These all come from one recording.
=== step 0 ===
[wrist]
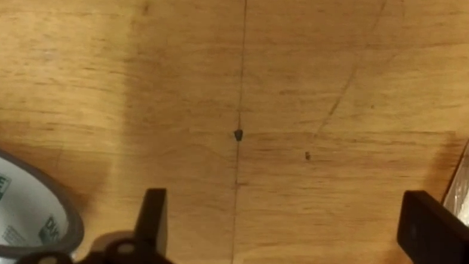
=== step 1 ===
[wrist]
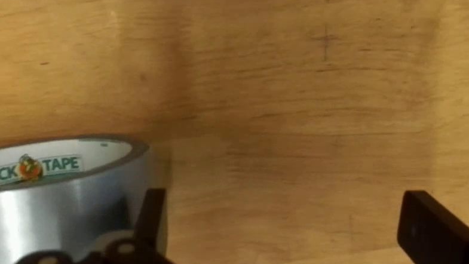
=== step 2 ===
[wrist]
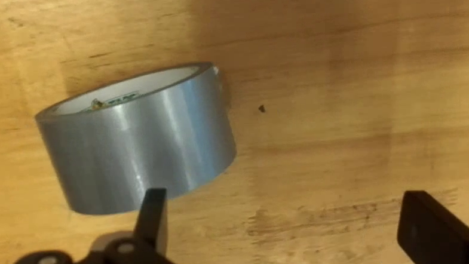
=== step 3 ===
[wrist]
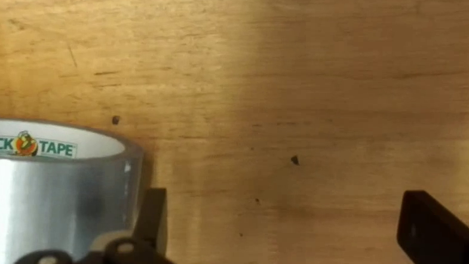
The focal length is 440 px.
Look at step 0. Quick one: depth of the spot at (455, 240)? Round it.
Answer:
Somewhere near 13 cm.
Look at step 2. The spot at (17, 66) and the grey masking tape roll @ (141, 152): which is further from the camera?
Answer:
It would be the spot at (17, 66).
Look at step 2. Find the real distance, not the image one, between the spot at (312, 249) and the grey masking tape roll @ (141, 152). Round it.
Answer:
Around 16 cm.
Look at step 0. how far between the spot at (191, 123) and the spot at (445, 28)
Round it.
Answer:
About 15 cm apart.
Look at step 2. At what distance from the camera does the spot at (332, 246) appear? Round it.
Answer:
It's about 30 cm away.
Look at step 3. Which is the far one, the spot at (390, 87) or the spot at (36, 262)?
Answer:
Looks like the spot at (390, 87).
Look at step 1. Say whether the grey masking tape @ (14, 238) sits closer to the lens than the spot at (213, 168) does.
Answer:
yes
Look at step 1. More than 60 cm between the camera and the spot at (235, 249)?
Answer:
no
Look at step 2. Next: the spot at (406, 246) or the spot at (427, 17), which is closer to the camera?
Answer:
The spot at (406, 246) is closer.
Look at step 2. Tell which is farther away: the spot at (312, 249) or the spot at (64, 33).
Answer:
That would be the spot at (312, 249).
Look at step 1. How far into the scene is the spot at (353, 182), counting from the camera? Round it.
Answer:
Maybe 24 cm.
